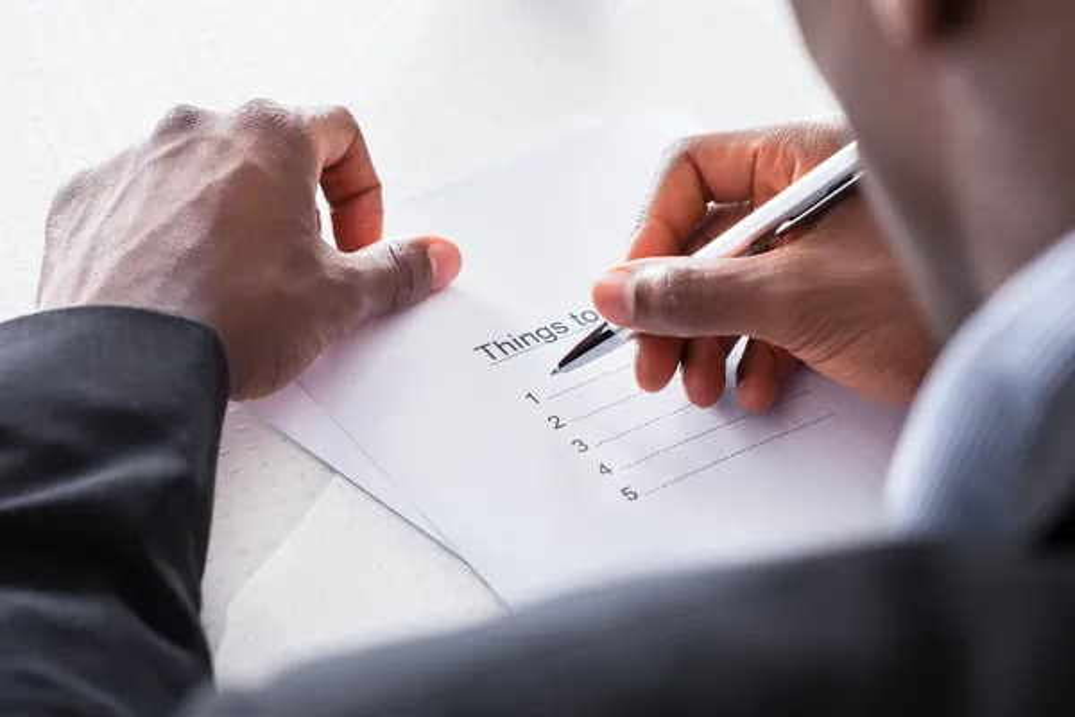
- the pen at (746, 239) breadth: 1.0 cm
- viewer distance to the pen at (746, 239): 65.0 cm
